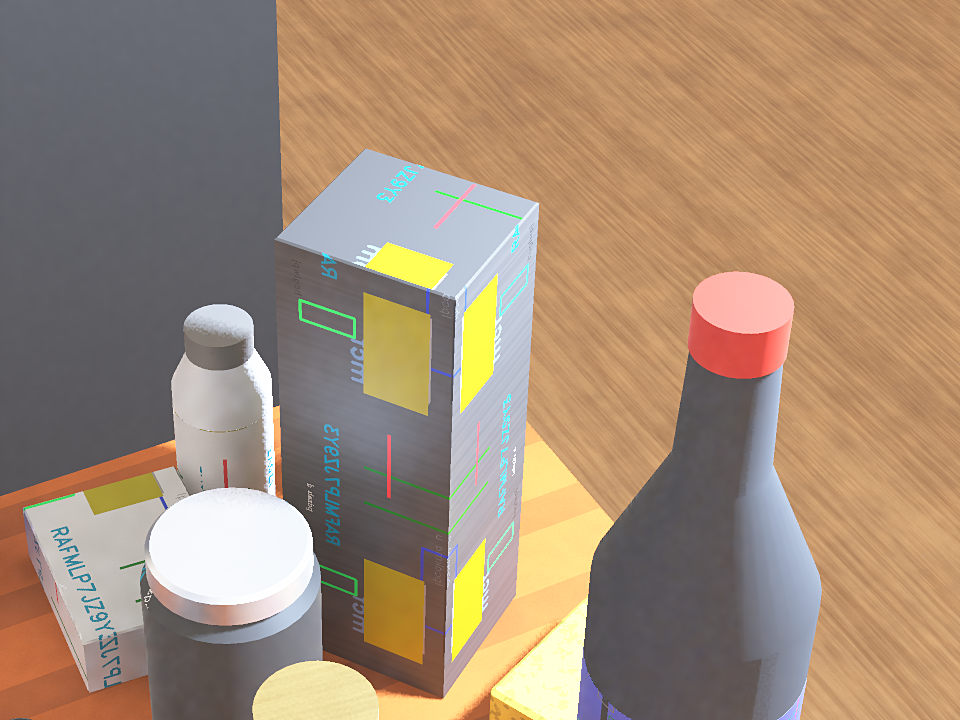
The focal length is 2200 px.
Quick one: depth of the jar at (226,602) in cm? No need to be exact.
That's 82 cm.
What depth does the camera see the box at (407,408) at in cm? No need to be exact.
About 84 cm.
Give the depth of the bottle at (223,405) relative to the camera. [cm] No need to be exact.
Approximately 96 cm.
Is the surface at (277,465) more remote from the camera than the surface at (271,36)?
no
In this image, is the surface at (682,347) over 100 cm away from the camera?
yes
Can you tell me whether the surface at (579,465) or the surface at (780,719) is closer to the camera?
That would be the surface at (780,719).
